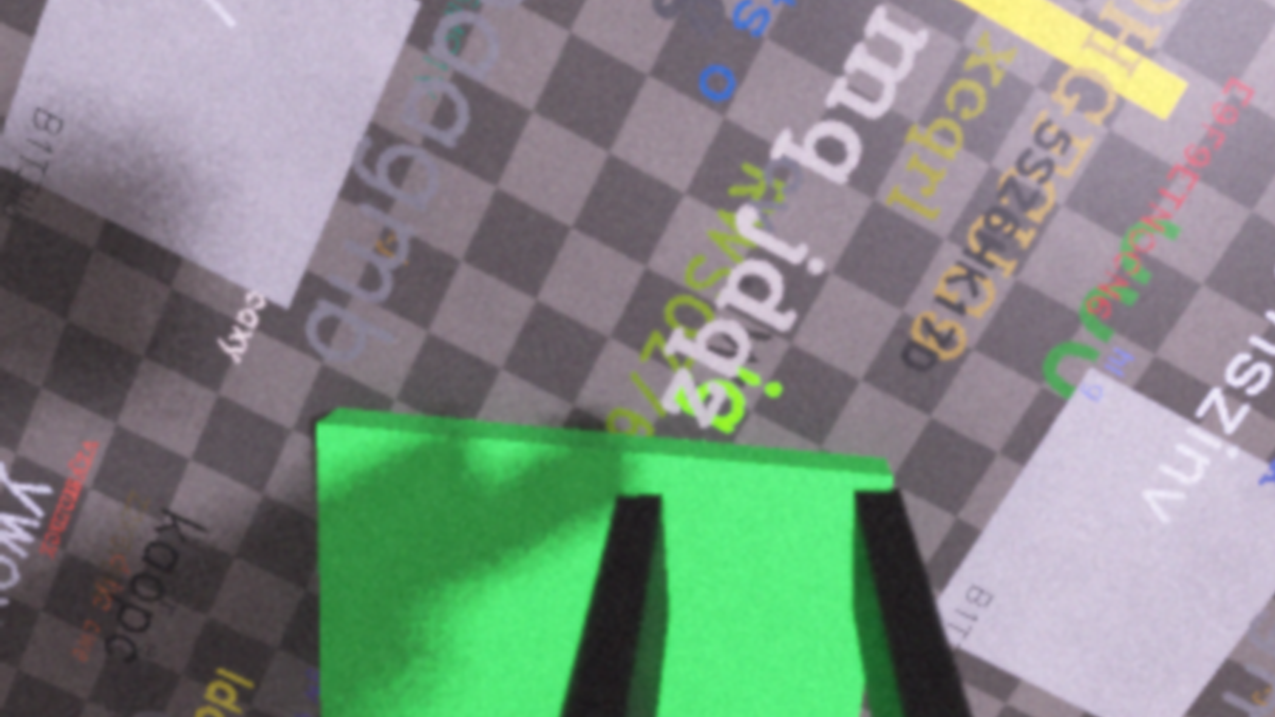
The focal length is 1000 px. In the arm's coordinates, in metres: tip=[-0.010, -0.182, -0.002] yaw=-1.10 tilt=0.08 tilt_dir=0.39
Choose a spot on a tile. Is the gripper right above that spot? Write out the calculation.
Tile: at (494, 630)
Where the gripper would land: (751, 366)
Offset right in the picture ≈ -0.045 m
Offset up in the picture ≈ -0.043 m
Picture right, in the arm's axes = (cos(yaw), sin(yaw)) = (cos(-1.10), sin(-1.10)) = (0.454, -0.891)
Picture up, in the arm's axes = (-sin(yaw), cos(yaw)) = (0.891, 0.454)
Move = offset right × picture right + offset up × picture up = -0.045 × (0.454, -0.891) + (-0.043) × (0.891, 0.454) = (-0.059, 0.021) m
Target = tip + move = (-0.010, -0.182) + (-0.059, 0.021) = (-0.069, -0.161) m
Distance to move = √((-0.059)² + 0.021²) = 0.063 m
Lined up (within 0.02 m)? 0.063 ≥ 0.02, so no
